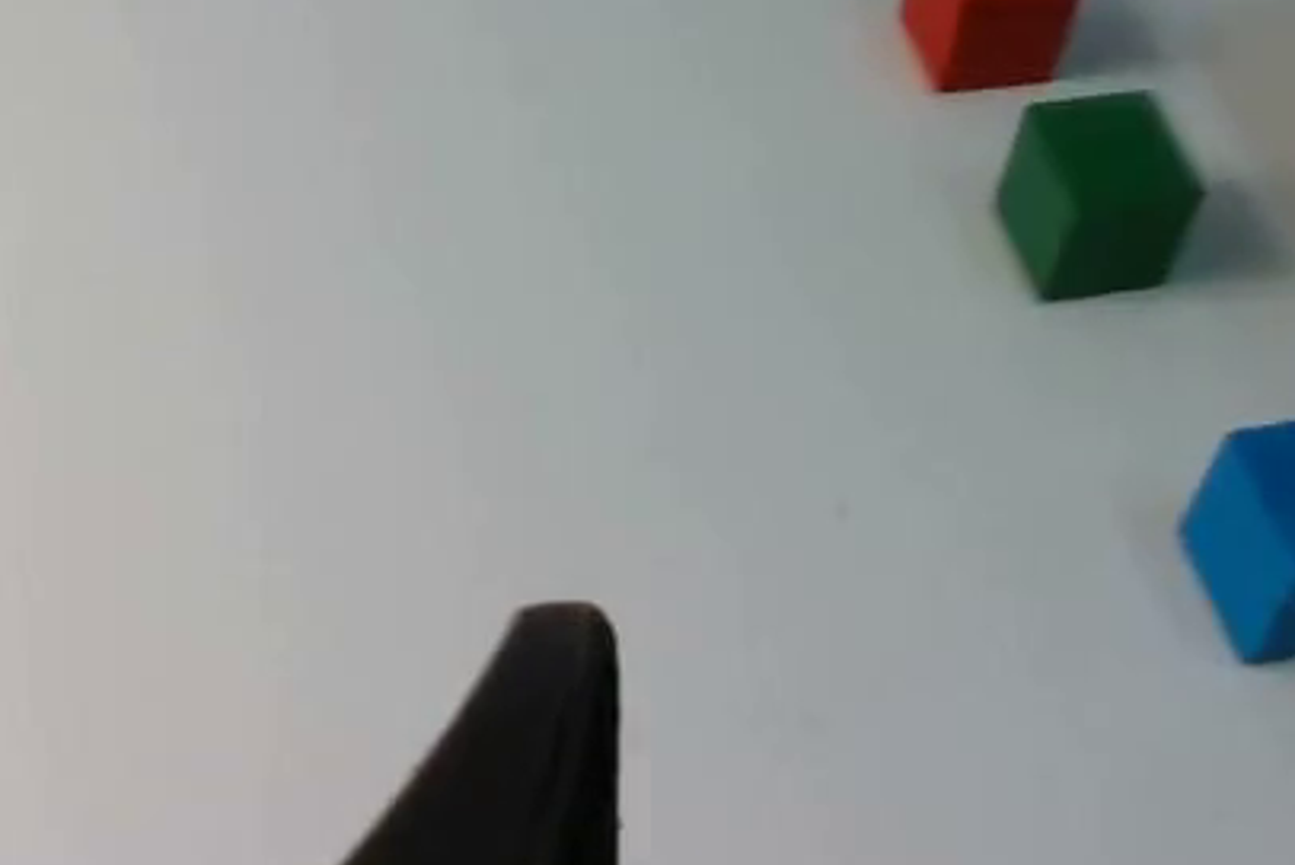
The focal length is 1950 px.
**Should the red cube near (990, 4) be slid right or left to be centred horizontally, assuming the camera doesn't move?
A: right
B: left**
B

**Relative to the red cube near (990, 4), where is the green cube near (1102, 189) along the camera's left/right, up/down and forward/back axes?
A: 27 mm left, 69 mm up, 75 mm back
B: 27 mm left, 69 mm down, 75 mm back
C: 27 mm right, 69 mm up, 75 mm back
D: 27 mm right, 69 mm down, 75 mm back**
D

**Considering the gripper fingers open to 50 mm, is the green cube near (1102, 189) narrow enough to fit between them?
A: Yes
B: No**
B

